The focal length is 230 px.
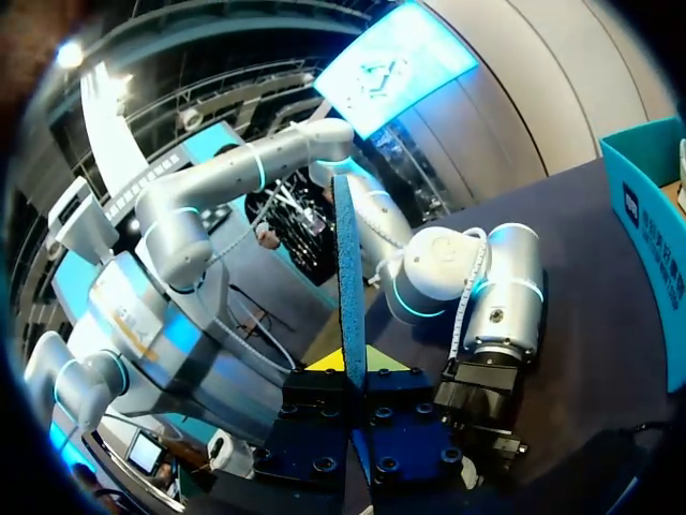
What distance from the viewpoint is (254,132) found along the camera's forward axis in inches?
163.67

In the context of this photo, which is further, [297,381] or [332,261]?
[332,261]

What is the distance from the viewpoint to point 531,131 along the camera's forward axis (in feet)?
3.257

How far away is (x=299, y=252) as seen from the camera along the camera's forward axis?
1109 millimetres

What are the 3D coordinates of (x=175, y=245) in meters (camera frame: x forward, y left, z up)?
(0.267, 0.287, 0.029)

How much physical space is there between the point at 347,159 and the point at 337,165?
0.036 meters

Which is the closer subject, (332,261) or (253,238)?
(332,261)

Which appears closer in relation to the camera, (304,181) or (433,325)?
(433,325)

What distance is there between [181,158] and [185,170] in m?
2.394

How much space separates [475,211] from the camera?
0.596m

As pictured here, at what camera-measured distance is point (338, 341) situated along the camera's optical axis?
2.061 metres

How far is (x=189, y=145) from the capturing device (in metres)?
1.783

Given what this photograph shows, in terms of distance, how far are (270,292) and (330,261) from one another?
4.407 ft

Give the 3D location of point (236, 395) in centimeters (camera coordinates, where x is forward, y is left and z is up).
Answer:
(54.3, 38.3, -41.2)

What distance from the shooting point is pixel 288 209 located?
1040 mm

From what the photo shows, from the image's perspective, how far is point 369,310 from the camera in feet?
1.974

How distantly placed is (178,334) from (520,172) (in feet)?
6.761
